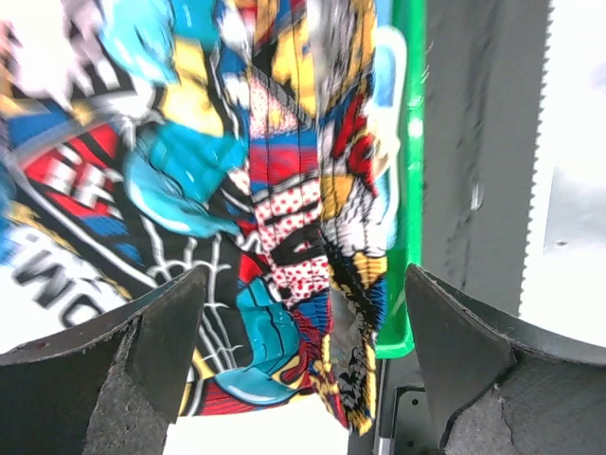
[request] how far away is pixel 459,225 from the camera in this shot
[reply] 331 millimetres
[request] Distance from camera: which is greater, pixel 510,224 or pixel 414,216?
[reply] Pixel 510,224
[request] What's the spatial distance between pixel 502,236 and pixel 524,279?
[reply] 45 millimetres
[request] From this vantage point, how far off is pixel 446,243?
[reply] 332 millimetres
[request] What's the depth to pixel 524,279?
[reply] 336 millimetres
[request] Could you estimate how far pixel 502,236 is from the camera?
[reply] 332 millimetres
